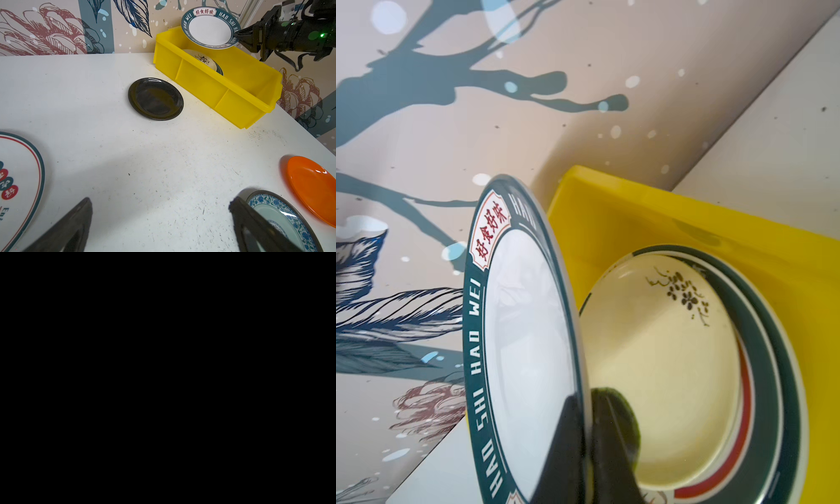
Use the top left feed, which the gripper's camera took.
Approach-axis distance from fingertips to the round glossy black plate located at [156, 99], please. Use cm. -> About 31.5 centimetres
Does the extended centerline of the gripper come within 2 centimetres of the round glossy black plate located at [156, 99]? Write 1 for yes and 0 for no. -> 0
